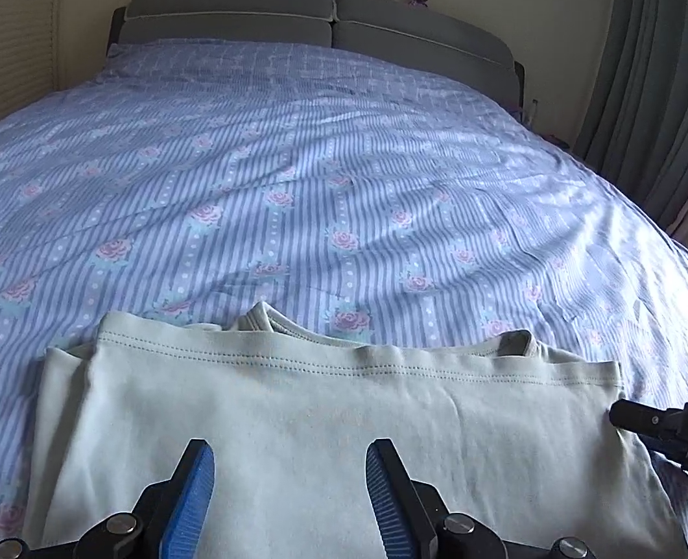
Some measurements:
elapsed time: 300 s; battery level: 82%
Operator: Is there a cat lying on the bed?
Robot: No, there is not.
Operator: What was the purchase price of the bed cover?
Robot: The photo cannot show that.
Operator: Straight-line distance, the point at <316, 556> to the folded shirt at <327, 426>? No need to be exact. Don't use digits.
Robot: Sixty millimetres
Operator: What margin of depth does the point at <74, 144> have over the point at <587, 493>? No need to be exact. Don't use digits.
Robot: Two hundred thirty-six millimetres
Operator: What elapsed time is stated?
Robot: The stated elapsed time is 300 s.
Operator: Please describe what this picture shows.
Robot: The picture shows a pale, folded garment lying on a bed with a striped floral cover, with black and blue gripper fingers in the foreground and a grey headboard and curtain in the background.
